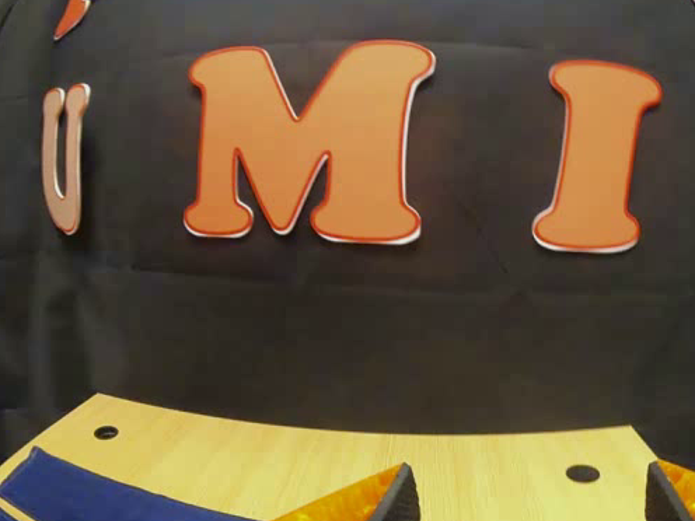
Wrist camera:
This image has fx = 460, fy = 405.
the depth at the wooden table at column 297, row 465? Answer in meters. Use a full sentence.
Measured from the camera, the wooden table at column 297, row 465 is 0.657 meters away.

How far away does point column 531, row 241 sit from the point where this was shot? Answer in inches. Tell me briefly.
The depth of point column 531, row 241 is 22.3 inches.

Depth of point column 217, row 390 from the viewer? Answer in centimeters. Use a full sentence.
Point column 217, row 390 has a depth from the camera of 75.1 centimeters.

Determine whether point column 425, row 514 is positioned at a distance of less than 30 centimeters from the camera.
no

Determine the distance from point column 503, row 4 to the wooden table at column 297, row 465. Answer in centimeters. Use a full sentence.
In the real scene, point column 503, row 4 and the wooden table at column 297, row 465 are separated by 81.8 centimeters, point to point.

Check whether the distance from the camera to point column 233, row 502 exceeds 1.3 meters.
no

